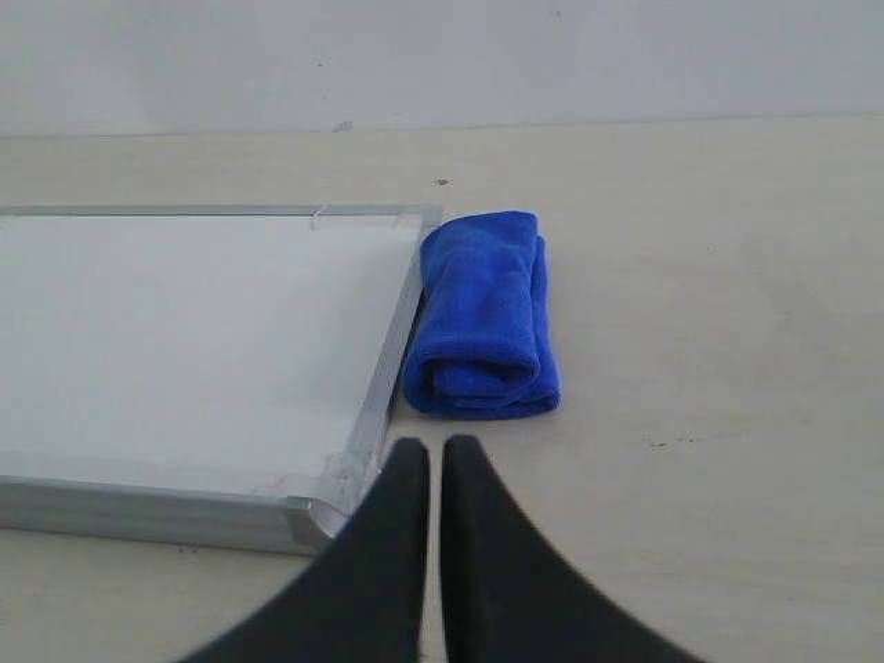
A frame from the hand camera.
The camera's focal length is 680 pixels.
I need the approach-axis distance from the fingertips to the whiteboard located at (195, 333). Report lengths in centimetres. 29.0
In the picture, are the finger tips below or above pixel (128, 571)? above
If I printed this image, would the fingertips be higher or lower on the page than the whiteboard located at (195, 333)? lower
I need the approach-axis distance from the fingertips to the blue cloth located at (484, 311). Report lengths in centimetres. 23.1
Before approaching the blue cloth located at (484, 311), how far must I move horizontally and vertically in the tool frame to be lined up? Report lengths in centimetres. 2.6 to the right, then 5.6 down
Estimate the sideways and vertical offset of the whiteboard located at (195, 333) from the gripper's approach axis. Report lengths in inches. 5.8 to the left, then 3.6 down
